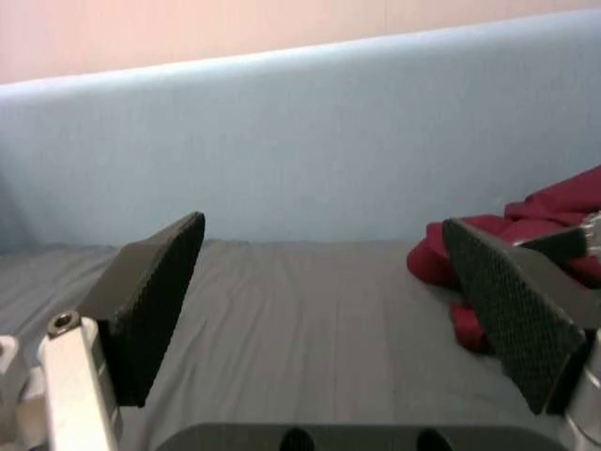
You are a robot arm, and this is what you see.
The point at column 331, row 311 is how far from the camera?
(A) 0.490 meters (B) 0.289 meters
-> (A) 0.490 meters
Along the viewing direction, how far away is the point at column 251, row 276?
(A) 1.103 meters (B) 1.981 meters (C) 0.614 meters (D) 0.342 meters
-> (C) 0.614 meters
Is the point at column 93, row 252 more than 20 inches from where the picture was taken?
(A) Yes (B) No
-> (A) Yes
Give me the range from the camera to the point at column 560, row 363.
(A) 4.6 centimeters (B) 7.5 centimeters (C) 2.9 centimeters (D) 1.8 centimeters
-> (B) 7.5 centimeters
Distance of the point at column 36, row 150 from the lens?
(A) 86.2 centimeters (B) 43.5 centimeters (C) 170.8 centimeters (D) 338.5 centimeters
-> (A) 86.2 centimeters
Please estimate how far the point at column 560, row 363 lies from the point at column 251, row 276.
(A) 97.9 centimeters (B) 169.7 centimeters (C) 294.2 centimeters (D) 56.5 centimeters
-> (D) 56.5 centimeters
